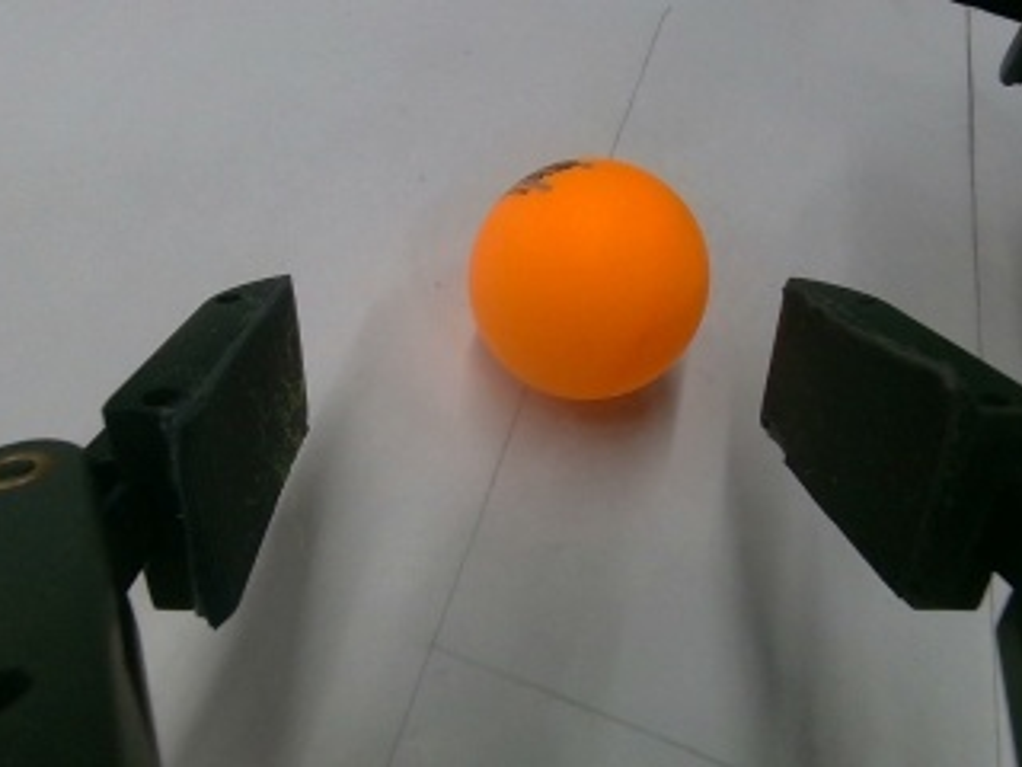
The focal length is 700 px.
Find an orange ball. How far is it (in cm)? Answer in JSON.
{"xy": [589, 270], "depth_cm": 10.1}
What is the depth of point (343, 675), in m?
0.100
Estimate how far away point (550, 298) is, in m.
0.103
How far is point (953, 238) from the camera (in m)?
0.175
